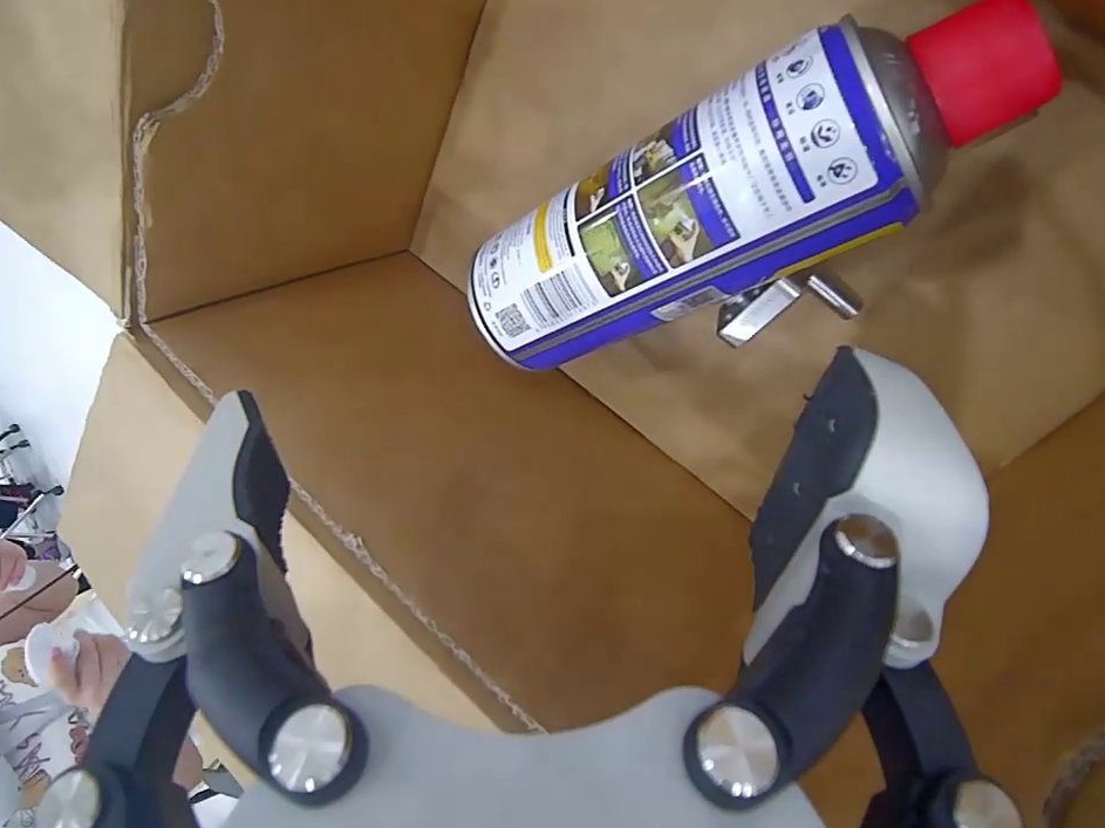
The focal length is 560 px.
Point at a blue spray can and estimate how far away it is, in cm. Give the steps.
Location: (708, 182)
Edge pixels: (498, 353), (1036, 16)
Span in the image = sqrt((1036 - 498)^2 + (353 - 16)^2) = 635 px
True span ≈ 19.6 cm
Distance from the camera = focal length * true span / span in the image = 560 * 19.6 / 635 = 17.3 cm
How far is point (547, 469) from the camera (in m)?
0.244
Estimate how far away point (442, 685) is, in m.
0.169
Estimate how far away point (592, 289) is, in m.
0.201
